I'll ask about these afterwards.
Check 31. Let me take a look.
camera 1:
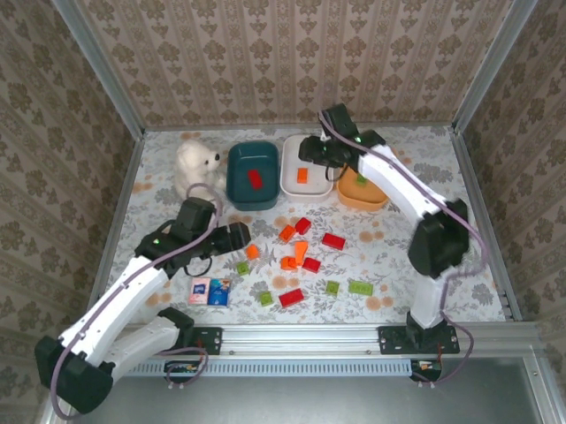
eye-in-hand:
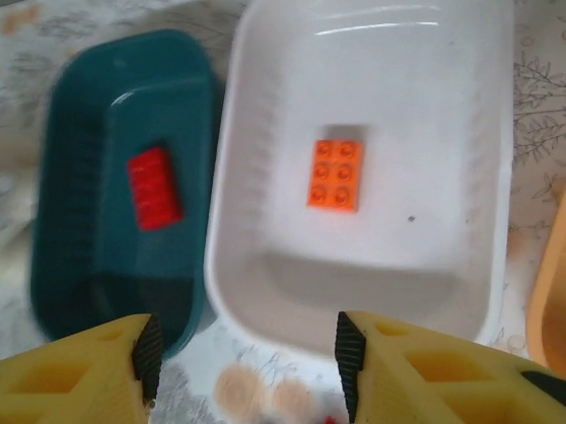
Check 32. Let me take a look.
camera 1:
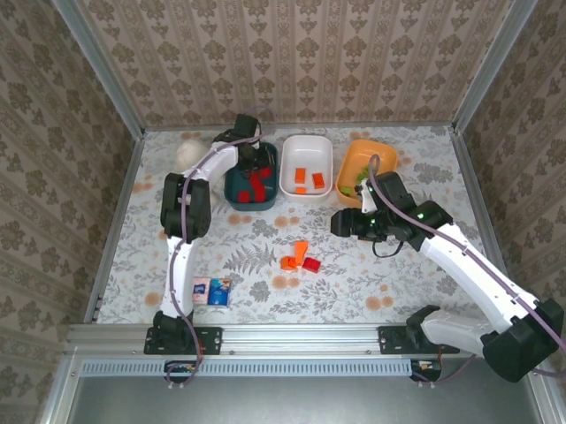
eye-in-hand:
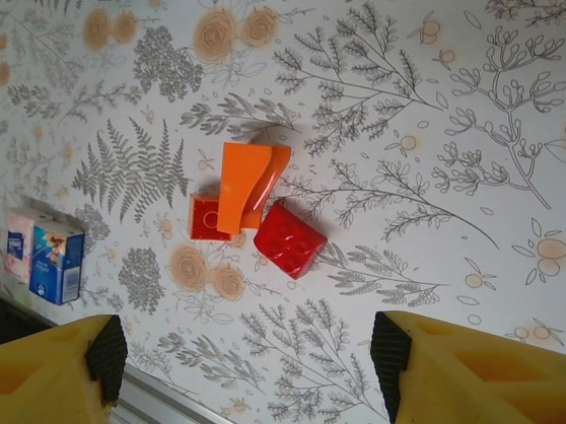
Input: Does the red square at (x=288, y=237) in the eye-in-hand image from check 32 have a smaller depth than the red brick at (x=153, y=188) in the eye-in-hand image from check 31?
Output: Yep
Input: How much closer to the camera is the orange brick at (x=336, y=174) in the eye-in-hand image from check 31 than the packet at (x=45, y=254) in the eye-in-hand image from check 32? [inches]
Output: 5.1 inches
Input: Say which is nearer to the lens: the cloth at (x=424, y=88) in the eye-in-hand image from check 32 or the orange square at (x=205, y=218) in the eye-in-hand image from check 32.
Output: The cloth
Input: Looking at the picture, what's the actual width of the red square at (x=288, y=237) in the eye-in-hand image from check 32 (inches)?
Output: 1.7 inches
